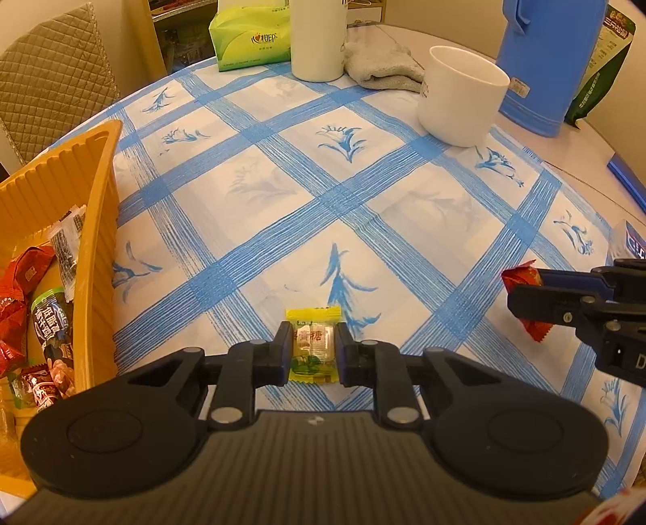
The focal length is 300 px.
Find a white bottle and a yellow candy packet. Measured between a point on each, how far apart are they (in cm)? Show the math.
White bottle: at (319, 24), depth: about 26.6 cm
Yellow candy packet: at (313, 356), depth: about 14.5 cm
Difference across the image: about 31.1 cm
Depth difference = 26.6 - 14.5 = 12.1 cm
Total distance = sqrt(difference across the image^2 + depth difference^2) = sqrt(31.1^2 + 12.1^2) = 33.4 cm
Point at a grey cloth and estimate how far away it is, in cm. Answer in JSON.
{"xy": [375, 68], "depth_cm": 29.8}
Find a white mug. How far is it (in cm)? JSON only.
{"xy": [463, 88], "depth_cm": 20.7}
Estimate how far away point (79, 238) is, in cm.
18.3
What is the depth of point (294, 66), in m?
0.325
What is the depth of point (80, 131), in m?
0.308
